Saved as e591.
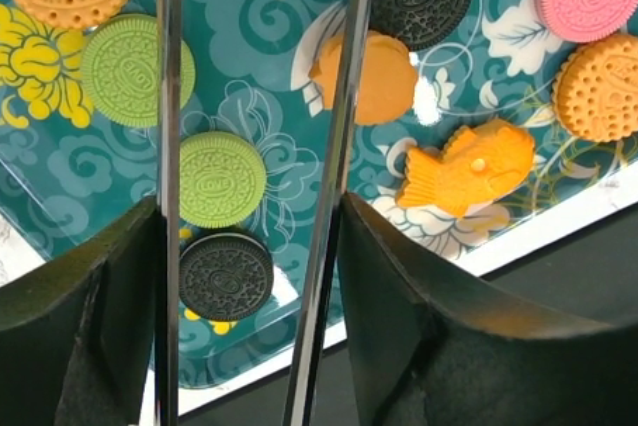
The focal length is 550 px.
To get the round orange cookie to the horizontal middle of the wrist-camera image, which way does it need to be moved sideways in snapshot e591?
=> left
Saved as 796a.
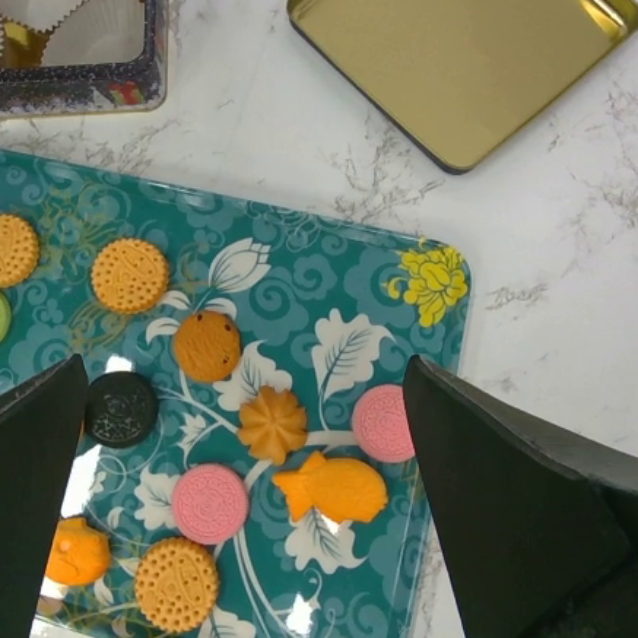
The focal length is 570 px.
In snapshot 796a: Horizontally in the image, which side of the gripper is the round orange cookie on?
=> left
